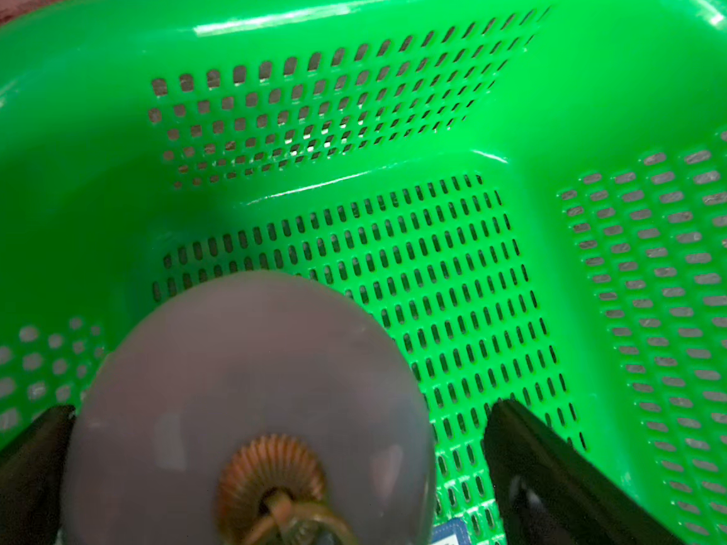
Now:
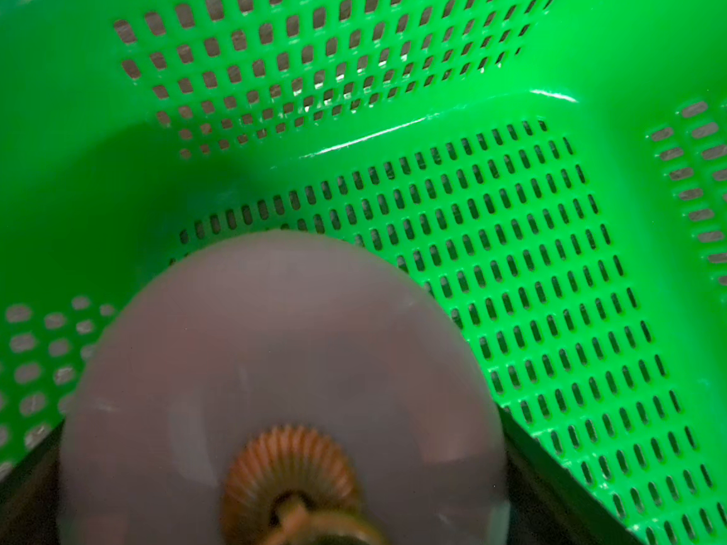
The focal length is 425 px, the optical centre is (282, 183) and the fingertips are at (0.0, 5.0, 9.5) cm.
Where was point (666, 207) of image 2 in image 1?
[570, 253]
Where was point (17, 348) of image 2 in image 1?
[28, 367]
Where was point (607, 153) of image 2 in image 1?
[528, 206]
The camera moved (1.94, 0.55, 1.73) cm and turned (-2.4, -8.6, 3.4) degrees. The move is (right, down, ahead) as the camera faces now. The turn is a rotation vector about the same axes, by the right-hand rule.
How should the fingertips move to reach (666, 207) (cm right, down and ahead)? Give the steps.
In image 1: (570, 253)
Lens distortion: small, but non-square pixels can throw off triangulation
Depth ≈ 15.6 cm
Right of the camera = (x − centre x) × depth ÷ focal length = (666 − 282) × 15.6 ÷ 425 = 14.1 cm
Down from the camera = (y − centre y) × depth ÷ focal length = (207 − 183) × 15.6 ÷ 425 = 0.9 cm
Offset = (right, down, depth) − fingertips = (14.1, 0.9, 15.6) − (0.0, 5.0, 9.5) = (14.1, -4.1, 6.1) cm
Is that point where the fingertips would close? no
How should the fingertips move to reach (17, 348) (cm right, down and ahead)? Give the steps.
In image 1: (28, 367)
Lens distortion: small
Without the rotation = (28, 367) rotated by (2.4, 8.6, -3.4) degrees = (121, 346)
Shift in x = 121 − 17 = 104 px
Pixels from centre = 121 − 282 = -161 px
Depth = (focal length × move right − pixels from centre × move ahead) ÷ shift = (425 × 1.94 − (-161) × 1.73) ÷ 104 = (824.5 − (-278.53)) ÷ 104 = 1103.03 ÷ 104 = 10.6 cm
Right of the camera ≈ -6.6 cm
Down from the camera ≈ 3.9 cm
Offset = (right, down, depth) − fingertips = (-6.6, 3.9, 10.6) − (0.0, 5.0, 9.5) = (-6.6, -1.1, 1.1) cm
Is that point where the fingertips would close? no
